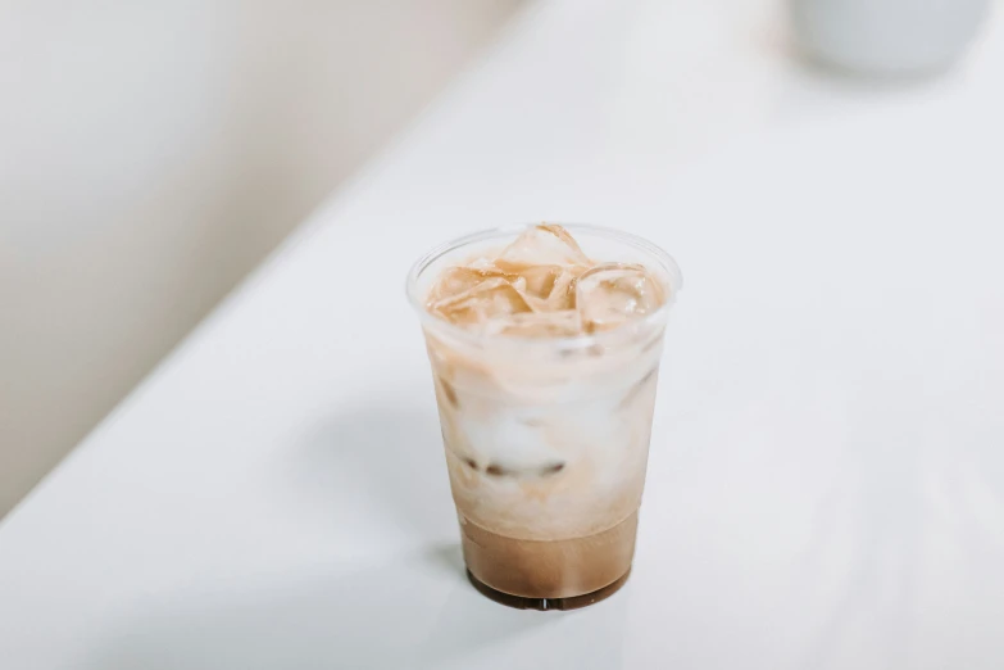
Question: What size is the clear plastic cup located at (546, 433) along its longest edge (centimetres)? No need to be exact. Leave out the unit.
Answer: 13

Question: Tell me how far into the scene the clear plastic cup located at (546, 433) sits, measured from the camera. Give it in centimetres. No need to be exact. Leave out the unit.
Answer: 51

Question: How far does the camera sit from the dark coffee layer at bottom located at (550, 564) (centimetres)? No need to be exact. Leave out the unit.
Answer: 54

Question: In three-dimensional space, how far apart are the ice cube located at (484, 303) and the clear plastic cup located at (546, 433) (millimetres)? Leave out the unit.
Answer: 51

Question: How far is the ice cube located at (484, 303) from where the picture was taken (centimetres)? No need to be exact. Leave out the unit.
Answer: 54

